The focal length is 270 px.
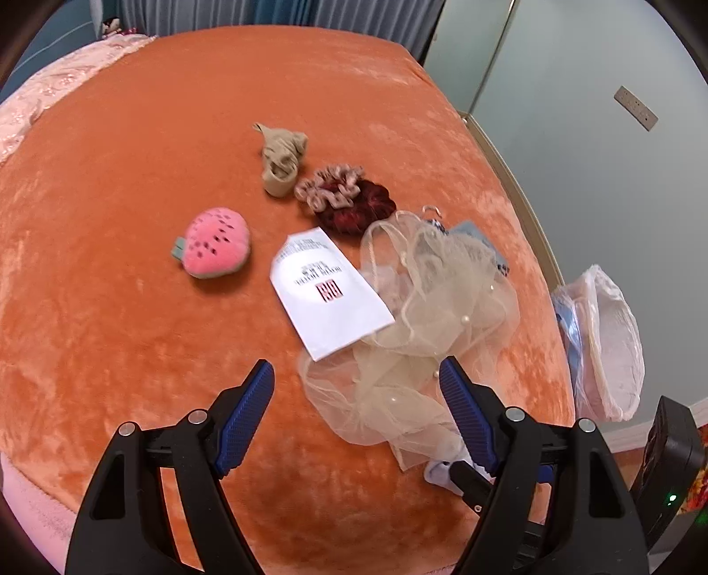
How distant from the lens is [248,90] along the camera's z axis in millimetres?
389

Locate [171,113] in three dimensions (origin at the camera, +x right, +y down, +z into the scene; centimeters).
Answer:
(-31.9, -30.4, 32.0)

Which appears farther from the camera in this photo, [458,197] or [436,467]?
[458,197]

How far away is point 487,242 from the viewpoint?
0.29m

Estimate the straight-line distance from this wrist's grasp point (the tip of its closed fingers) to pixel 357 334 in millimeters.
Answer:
51

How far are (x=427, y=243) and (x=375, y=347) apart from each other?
0.08m

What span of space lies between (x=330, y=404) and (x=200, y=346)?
10.7 cm

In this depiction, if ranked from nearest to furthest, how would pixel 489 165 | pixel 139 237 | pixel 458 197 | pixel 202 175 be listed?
pixel 139 237
pixel 202 175
pixel 458 197
pixel 489 165

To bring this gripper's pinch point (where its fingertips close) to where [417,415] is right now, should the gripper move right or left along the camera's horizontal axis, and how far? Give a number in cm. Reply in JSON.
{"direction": "right", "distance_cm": 4.1}

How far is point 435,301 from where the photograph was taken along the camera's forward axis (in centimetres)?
17.8

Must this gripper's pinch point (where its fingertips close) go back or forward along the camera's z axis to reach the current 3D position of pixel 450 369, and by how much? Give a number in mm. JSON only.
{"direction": "back", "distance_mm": 29}

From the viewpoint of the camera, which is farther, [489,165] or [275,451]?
[489,165]

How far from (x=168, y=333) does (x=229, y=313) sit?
5.5cm

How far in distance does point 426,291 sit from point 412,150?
0.29 metres

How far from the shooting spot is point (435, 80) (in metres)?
1.51

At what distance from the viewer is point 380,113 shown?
418 mm

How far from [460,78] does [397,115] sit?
1758 millimetres

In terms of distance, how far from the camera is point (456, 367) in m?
0.10

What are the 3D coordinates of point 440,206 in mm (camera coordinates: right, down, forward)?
(106, -101, 317)

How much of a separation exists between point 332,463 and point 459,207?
1.050 ft

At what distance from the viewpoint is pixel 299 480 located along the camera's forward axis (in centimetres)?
14.9

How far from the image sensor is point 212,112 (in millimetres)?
333

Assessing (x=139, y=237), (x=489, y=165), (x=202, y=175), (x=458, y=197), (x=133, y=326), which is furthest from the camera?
(x=489, y=165)

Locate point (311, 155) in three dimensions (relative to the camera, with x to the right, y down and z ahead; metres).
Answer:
(-0.055, -0.168, 0.315)

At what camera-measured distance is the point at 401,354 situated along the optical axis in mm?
176

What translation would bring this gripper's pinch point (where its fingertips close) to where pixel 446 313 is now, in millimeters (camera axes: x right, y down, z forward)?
(62, -17, 45)

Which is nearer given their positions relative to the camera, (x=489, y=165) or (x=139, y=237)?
(x=139, y=237)
